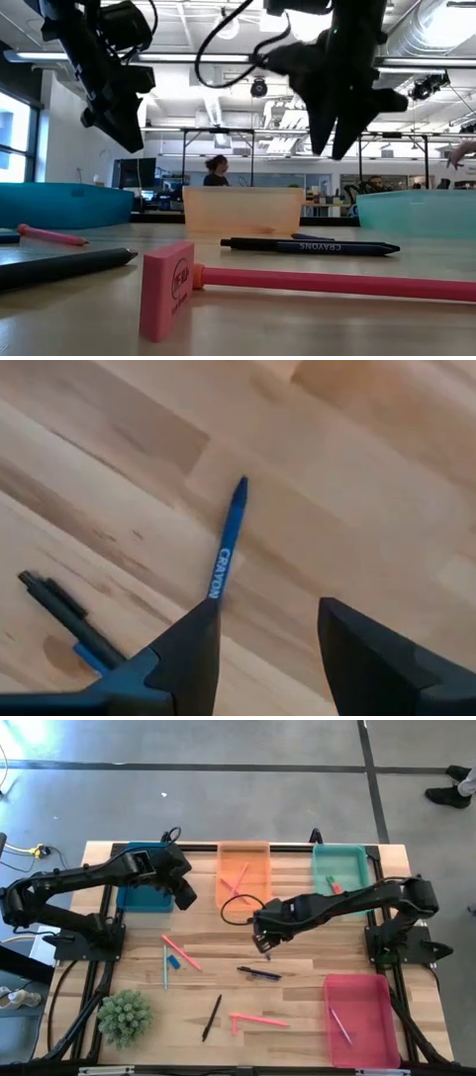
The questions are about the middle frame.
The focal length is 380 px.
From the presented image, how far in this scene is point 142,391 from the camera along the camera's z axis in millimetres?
203

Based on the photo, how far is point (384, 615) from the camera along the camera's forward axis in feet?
0.656

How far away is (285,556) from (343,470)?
54 mm

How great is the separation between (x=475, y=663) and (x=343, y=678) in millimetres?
154

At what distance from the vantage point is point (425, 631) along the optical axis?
0.199 meters

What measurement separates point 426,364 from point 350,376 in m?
0.037

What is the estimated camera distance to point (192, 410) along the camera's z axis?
201 mm

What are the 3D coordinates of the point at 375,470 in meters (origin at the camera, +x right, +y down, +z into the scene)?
(0.071, -0.035, 0.195)

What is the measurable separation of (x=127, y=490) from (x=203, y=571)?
6.2 centimetres

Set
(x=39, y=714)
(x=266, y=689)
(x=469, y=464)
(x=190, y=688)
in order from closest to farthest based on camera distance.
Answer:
(x=39, y=714)
(x=190, y=688)
(x=469, y=464)
(x=266, y=689)

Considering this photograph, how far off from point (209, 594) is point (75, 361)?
0.145 metres

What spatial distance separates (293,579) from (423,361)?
0.416 feet

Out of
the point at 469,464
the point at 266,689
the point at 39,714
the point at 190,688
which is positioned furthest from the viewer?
the point at 266,689

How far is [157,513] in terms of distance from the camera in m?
0.208

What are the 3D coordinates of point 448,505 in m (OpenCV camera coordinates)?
(0.107, -0.017, 0.192)

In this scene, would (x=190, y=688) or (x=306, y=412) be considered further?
(x=306, y=412)

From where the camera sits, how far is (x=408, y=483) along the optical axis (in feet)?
0.635

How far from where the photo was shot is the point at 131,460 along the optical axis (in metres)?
0.207

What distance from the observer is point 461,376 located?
18.7cm

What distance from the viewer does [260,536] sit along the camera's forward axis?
0.667ft

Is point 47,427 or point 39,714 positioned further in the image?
point 47,427

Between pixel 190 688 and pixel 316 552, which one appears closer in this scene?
pixel 190 688

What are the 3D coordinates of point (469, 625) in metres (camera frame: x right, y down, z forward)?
(0.122, 0.046, 0.196)
